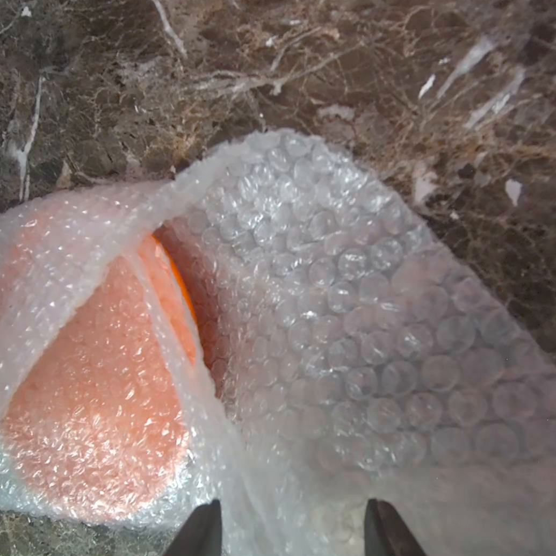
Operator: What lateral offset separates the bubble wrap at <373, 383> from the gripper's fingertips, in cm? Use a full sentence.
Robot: Seen from the wrist camera, the bubble wrap at <373, 383> is offset from the fingertips by 3.2cm to the right.
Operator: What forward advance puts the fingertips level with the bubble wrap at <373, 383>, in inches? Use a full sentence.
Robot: Only counting the approach direction, the bubble wrap at <373, 383> is forward of the fingertip plane by 2.0in.
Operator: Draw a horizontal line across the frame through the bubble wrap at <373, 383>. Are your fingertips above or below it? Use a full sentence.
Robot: The fingertips appear below the bubble wrap at <373, 383> in the frame.
